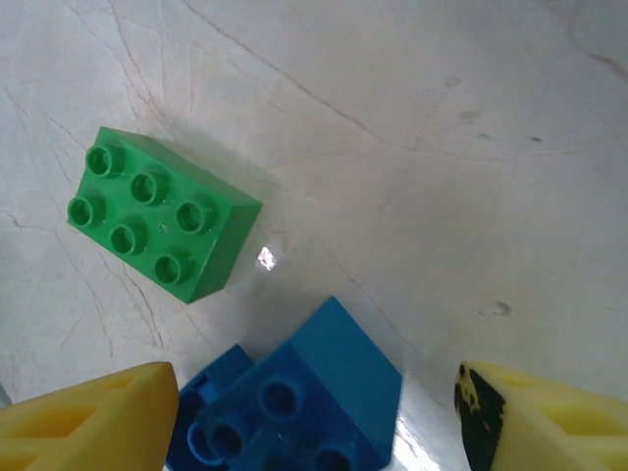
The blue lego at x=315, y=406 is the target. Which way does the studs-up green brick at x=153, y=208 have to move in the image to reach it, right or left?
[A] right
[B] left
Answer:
[A]
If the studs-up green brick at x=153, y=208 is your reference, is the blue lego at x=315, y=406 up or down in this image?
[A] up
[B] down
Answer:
[B]
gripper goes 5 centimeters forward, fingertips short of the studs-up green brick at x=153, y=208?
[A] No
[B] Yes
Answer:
[A]
